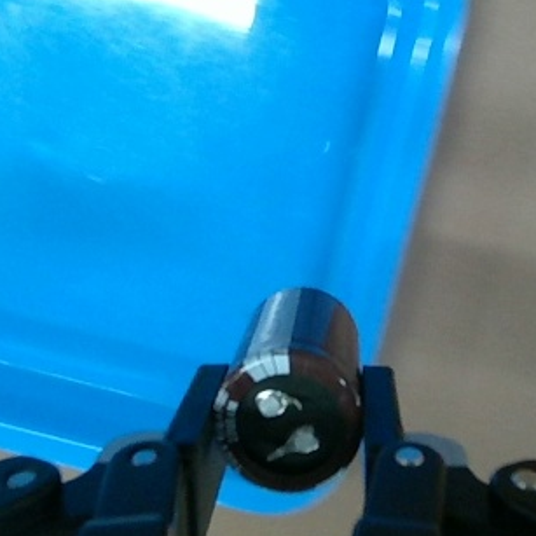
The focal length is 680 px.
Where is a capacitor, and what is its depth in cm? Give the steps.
Pixel: (288, 388)
Edge pixels: (219, 390), (360, 390)
Span in the image = 360 - 219 = 141 px
Physical span ~ 2.7 cm
Distance from the camera = focal length * physical span / span in the image = 680 * 2.7 / 141 = 13.0 cm
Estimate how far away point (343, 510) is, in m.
0.330
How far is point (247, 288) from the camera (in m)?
0.311
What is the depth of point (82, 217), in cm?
30.8
